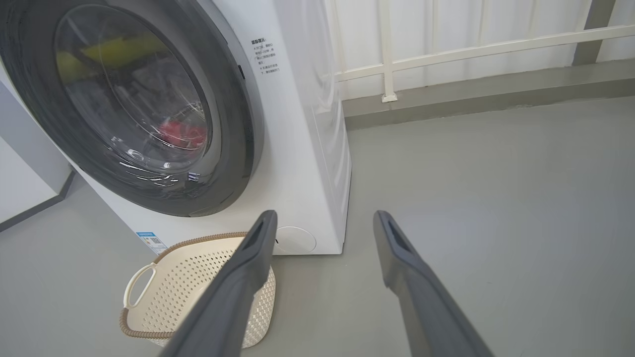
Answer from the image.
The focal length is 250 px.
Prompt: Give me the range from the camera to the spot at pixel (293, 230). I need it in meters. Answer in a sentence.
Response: The range from the camera to the spot at pixel (293, 230) is 0.522 meters.

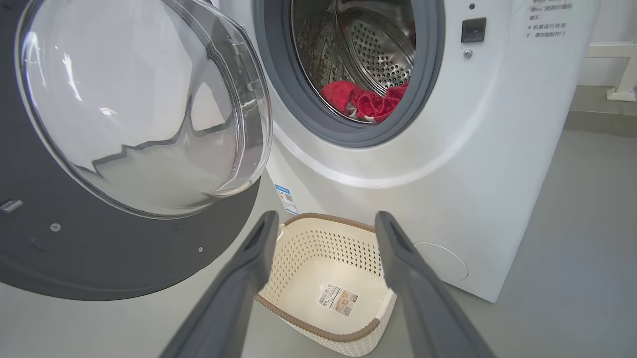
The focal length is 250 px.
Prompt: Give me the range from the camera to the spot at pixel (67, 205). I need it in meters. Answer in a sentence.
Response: The range from the camera to the spot at pixel (67, 205) is 0.194 meters.

